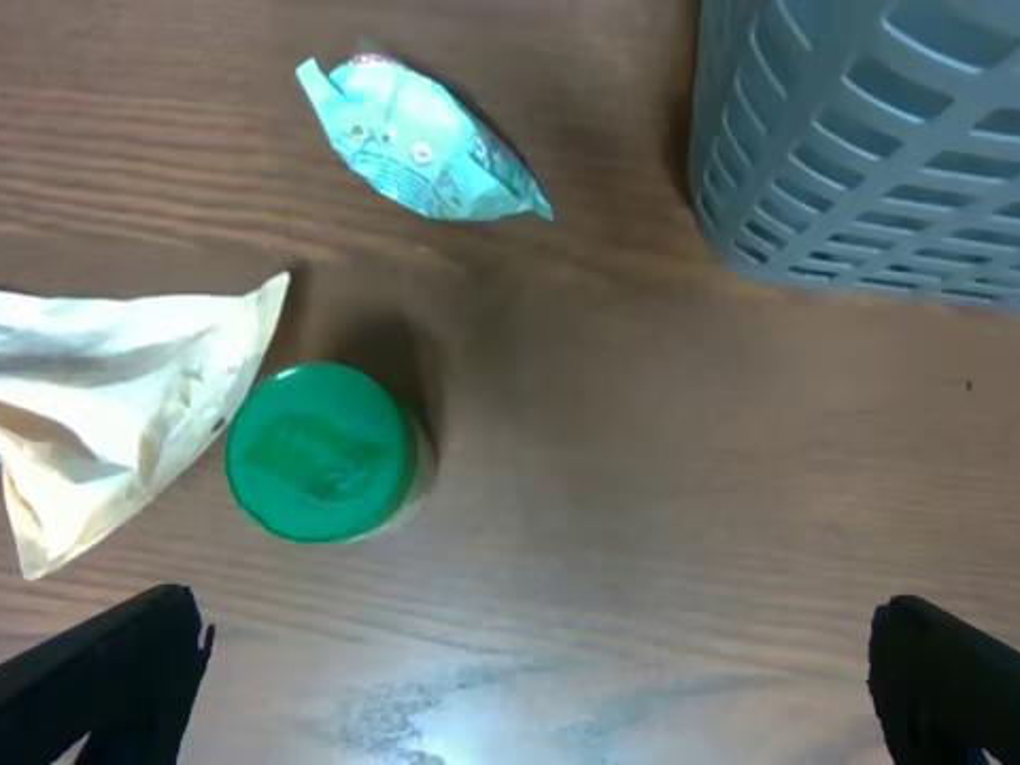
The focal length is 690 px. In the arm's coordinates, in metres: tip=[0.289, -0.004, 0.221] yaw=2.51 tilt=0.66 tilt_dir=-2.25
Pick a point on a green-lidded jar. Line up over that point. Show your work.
Green-lidded jar: at (328, 447)
Where the gripper would land: (515, 555)
Offset right in the image ≈ -0.069 m
Offset up in the image ≈ 0.040 m
Image right, in the arm's axes = (cos(yaw), sin(yaw)) = (cos(2.51), sin(2.51)) = (-0.807, 0.590)
Image up, in the arm's axes = (-sin(yaw), cos(yaw)) = (-0.590, -0.807)
Move = offset right × image right + offset up × image up = -0.069 × (-0.807, 0.590) + 0.040 × (-0.590, -0.807) = (0.032, -0.073) m
New position = tip + move = (0.289, -0.004) + (0.032, -0.073) = (0.321, -0.077) m
Distance to move = √(0.032² + (-0.073)²) = 0.080 m
Already lined up (within 0.02 m)? 0.080 ≥ 0.02, so no
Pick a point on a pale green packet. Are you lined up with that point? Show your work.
Pale green packet: at (413, 141)
Where the gripper would land: (515, 555)
Offset right in the image ≈ -0.052 m
Offset up in the image ≈ 0.188 m
Image right, in the arm's axes = (cos(yaw), sin(yaw)) = (cos(2.51), sin(2.51)) = (-0.807, 0.590)
Image up, in the arm's axes = (-sin(yaw), cos(yaw)) = (-0.590, -0.807)
Move = offset right × image right + offset up × image up = -0.052 × (-0.807, 0.590) + 0.188 × (-0.590, -0.807) = (-0.069, -0.182) m
New position = tip + move = (0.289, -0.004) + (-0.069, -0.182) = (0.220, -0.186) m
Distance to move = √((-0.069)² + (-0.182)²) = 0.195 m
Lined up (within 0.02 m)? 0.195 ≥ 0.02, so no
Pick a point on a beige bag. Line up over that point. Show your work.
Beige bag: at (96, 385)
Where the gripper would land: (515, 555)
Offset right in the image ≈ -0.180 m
Offset up in the image ≈ 0.069 m
Image right, in the arm's axes = (cos(yaw), sin(yaw)) = (cos(2.51), sin(2.51)) = (-0.807, 0.590)
Image up, in the arm's axes = (-sin(yaw), cos(yaw)) = (-0.590, -0.807)
Move = offset right × image right + offset up × image up = -0.180 × (-0.807, 0.590) + 0.069 × (-0.590, -0.807) = (0.105, -0.162) m
New position = tip + move = (0.289, -0.004) + (0.105, -0.162) = (0.394, -0.166) m
Distance to move = √(0.105² + (-0.162)²) = 0.193 m
Already lined up (within 0.02 m)? 0.193 ≥ 0.02, so no
